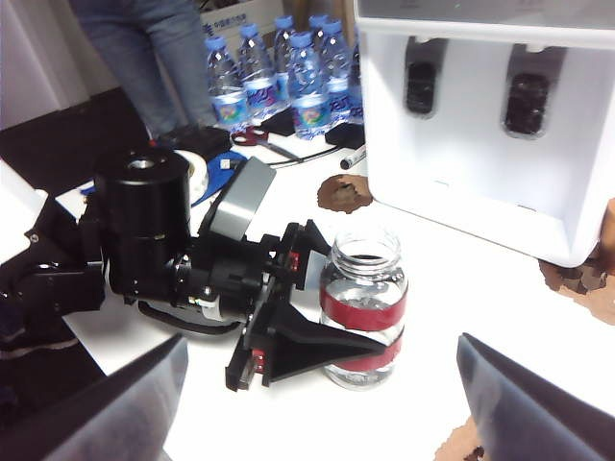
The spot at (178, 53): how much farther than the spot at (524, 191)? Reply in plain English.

It's 33.6 inches farther away.

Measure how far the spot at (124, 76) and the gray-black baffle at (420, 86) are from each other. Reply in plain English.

About 48.7 inches.

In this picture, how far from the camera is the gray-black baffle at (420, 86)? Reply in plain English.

Estimated at 17.7 inches.

